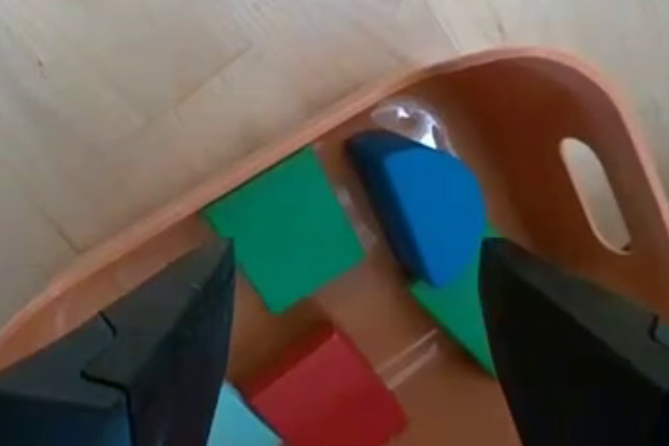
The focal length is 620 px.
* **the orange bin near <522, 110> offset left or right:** right: 4 centimeters
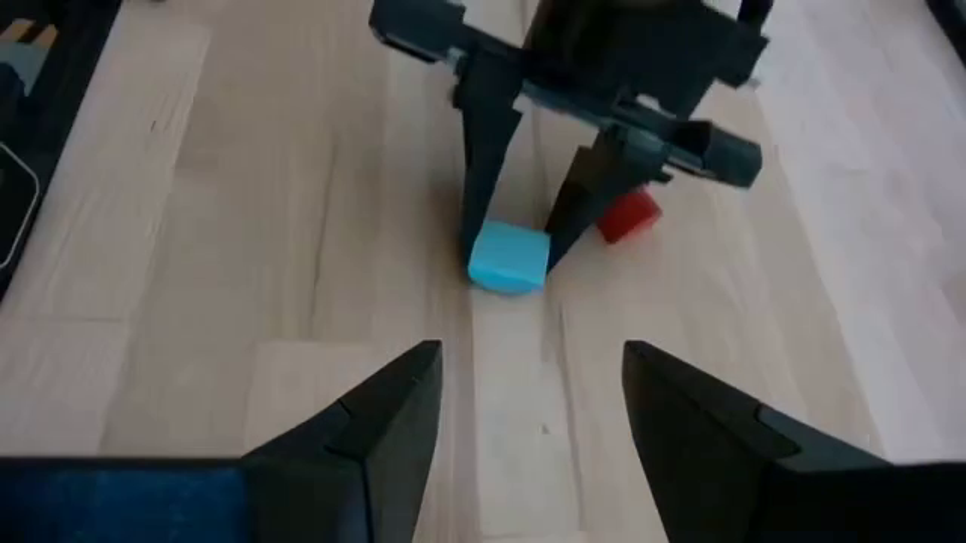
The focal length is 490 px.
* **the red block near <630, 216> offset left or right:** right: 7 centimeters
